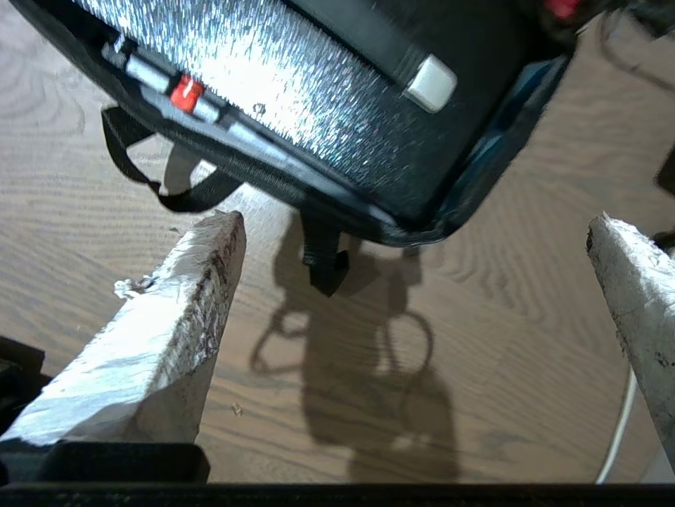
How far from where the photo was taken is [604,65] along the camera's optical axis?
46.4cm

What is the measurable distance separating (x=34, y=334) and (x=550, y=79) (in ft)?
1.619

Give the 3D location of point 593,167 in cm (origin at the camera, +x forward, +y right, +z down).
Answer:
(48.2, 28.7, -9.6)

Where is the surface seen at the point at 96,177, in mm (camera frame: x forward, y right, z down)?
(434, -216, -68)

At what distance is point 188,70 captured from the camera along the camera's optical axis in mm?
285

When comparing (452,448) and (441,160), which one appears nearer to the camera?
(441,160)

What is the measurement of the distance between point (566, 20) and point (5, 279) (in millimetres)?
508

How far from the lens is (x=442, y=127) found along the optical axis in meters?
0.307

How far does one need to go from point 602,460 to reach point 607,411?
6.9cm

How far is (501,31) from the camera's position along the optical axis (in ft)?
0.986

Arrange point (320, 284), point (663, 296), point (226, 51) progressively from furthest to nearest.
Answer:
1. point (320, 284)
2. point (226, 51)
3. point (663, 296)

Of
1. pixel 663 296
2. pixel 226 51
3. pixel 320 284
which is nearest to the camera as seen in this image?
pixel 663 296

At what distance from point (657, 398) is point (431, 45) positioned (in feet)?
0.880

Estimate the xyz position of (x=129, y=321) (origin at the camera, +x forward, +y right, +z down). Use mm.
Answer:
(85, -37, 12)

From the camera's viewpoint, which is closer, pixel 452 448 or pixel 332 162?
pixel 332 162

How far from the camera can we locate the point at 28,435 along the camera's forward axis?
66 mm

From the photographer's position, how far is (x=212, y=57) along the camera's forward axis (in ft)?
0.934

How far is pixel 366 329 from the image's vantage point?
486 mm

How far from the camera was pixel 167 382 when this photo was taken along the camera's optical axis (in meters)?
0.079

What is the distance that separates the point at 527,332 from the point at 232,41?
42.4 cm

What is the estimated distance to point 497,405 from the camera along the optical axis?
521mm

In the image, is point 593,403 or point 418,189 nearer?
point 418,189

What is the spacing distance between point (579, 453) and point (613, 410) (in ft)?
0.226
